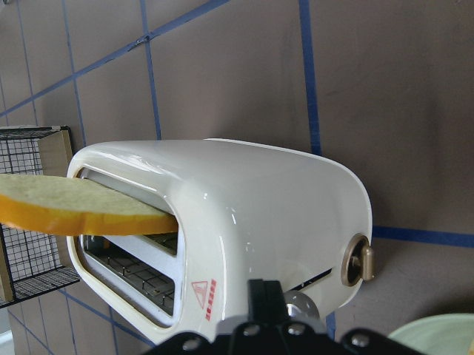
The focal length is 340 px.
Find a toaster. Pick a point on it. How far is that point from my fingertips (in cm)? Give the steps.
Where the fingertips would meet: at (263, 301), depth ≈ 16.0 cm
Toaster: at (267, 212), depth ≈ 18.6 cm
Forward = object depth - fingertip depth = 18.6 - 16.0 = 2.6 cm
Right of the fingertips ≈ 0.4 cm
Down from the fingertips ≈ -3.9 cm
Distance = √(forward² + right² + down²) = √(2.6² + 0.4² + (-3.9)²) = 4.7 cm
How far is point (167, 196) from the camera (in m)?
0.202
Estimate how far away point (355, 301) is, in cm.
31.0
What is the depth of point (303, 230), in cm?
20.0
